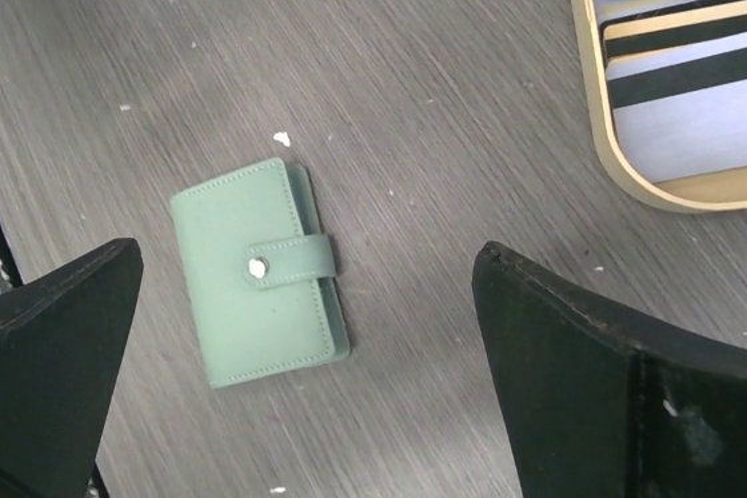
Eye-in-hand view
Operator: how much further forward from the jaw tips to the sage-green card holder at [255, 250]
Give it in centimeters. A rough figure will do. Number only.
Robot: 8
